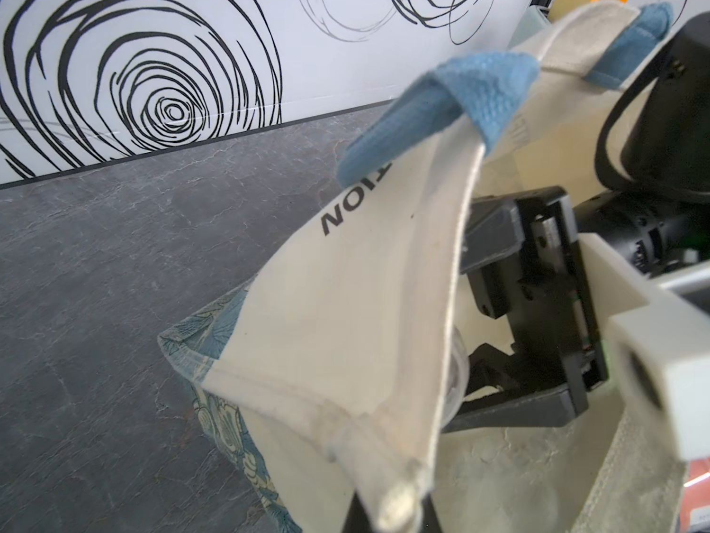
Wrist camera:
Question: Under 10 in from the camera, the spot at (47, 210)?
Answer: no

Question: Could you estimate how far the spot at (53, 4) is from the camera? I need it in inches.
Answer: about 12.9 in

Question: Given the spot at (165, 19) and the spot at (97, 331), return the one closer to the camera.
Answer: the spot at (97, 331)

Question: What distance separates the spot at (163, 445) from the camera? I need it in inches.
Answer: about 9.7 in

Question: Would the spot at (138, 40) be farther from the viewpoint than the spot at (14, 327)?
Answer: yes

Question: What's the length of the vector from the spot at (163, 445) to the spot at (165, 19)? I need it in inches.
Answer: about 15.7 in

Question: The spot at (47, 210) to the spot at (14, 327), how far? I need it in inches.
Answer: about 4.7 in

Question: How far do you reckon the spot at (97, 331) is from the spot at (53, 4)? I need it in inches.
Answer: about 11.1 in

